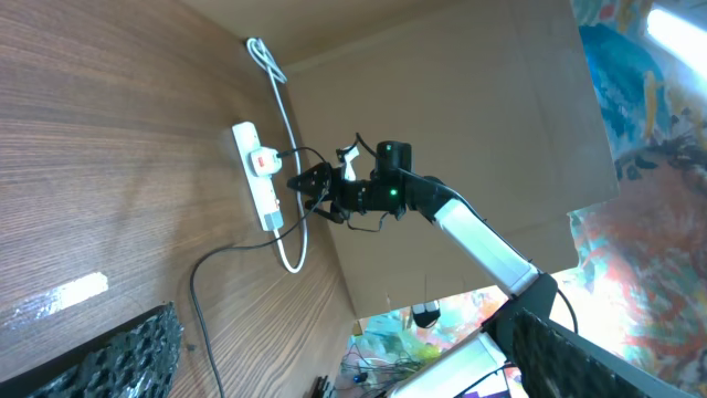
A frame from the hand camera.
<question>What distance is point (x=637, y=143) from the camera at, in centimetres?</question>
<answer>About 224.5 centimetres</answer>
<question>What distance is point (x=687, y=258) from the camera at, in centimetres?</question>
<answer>About 230.9 centimetres</answer>
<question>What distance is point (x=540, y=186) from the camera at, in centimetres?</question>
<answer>About 95.0 centimetres</answer>
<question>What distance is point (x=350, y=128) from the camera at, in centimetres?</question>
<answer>About 101.2 centimetres</answer>
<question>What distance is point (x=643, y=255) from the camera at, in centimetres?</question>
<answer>About 233.7 centimetres</answer>
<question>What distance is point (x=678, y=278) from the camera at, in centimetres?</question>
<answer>About 233.2 centimetres</answer>
